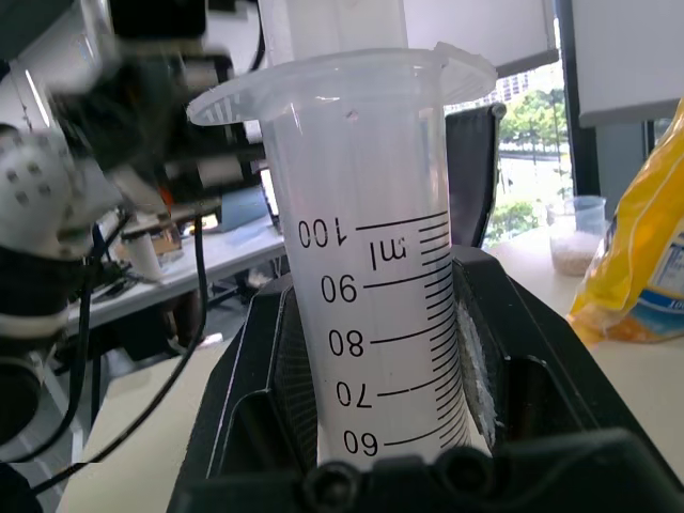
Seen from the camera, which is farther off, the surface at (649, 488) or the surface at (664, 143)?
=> the surface at (664, 143)
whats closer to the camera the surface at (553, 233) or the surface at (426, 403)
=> the surface at (426, 403)
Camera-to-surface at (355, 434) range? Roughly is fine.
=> around 82 mm
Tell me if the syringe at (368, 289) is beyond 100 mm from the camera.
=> no
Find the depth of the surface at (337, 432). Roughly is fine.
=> around 83 mm
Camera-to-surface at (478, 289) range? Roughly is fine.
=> around 73 mm
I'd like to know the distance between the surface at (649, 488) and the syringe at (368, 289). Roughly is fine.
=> around 45 mm
